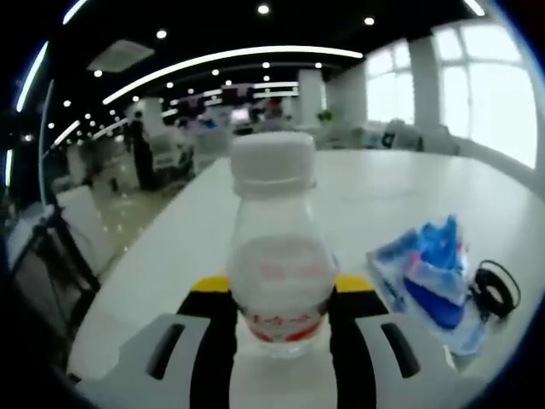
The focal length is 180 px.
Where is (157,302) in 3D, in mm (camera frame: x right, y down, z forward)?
(-156, 130, 165)

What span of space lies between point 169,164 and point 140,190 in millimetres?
1376

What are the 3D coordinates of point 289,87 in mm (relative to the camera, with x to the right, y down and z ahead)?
(295, -3570, 4953)

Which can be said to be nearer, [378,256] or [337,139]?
[378,256]

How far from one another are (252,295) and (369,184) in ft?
1.609

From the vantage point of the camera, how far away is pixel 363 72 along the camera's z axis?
131.16 inches

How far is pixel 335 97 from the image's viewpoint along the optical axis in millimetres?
5211

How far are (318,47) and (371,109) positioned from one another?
1.908 meters

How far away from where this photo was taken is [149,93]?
359.4 centimetres

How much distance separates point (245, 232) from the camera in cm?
7.0

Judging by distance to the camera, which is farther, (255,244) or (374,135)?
(374,135)

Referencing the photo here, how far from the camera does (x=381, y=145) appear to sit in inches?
89.83

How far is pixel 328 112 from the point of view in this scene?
314.7 centimetres

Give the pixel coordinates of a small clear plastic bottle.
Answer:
[277,256]

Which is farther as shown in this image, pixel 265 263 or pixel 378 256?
pixel 378 256

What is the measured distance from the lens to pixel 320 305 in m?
0.076

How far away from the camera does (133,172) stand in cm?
281.2

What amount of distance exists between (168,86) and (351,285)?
5.979m
